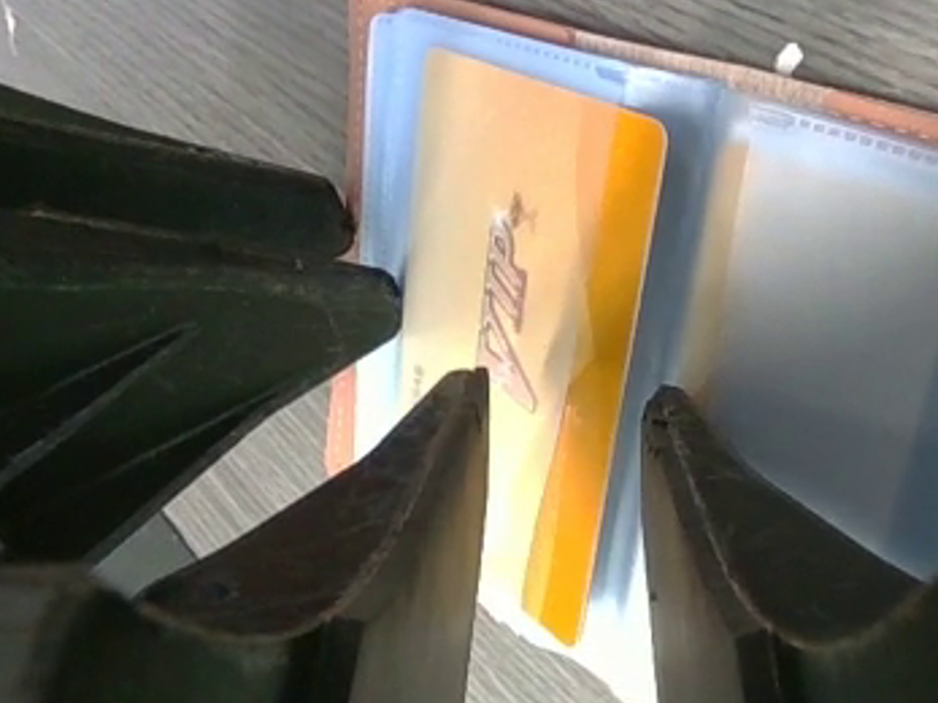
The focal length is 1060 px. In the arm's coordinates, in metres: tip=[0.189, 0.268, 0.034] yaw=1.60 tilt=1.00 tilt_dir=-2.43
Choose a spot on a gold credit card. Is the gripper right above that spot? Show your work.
Gold credit card: at (536, 179)
Spot straight below the gripper: (602, 390)
Offset right in the image ≈ -0.013 m
Offset up in the image ≈ 0.030 m
Image right, in the arm's axes = (cos(yaw), sin(yaw)) = (cos(1.60), sin(1.60)) = (-0.029, 1.000)
Image up, in the arm's axes = (-sin(yaw), cos(yaw)) = (-1.000, -0.029)
Move = offset right × image right + offset up × image up = -0.013 × (-0.029, 1.000) + 0.030 × (-1.000, -0.029) = (-0.030, -0.014) m
Goal = tip + move = (0.189, 0.268) + (-0.030, -0.014) = (0.159, 0.254) m
Length of the move = √((-0.030)² + (-0.014)²) = 0.033 m
Lined up (within 0.02 m)? 0.033 ≥ 0.02, so no
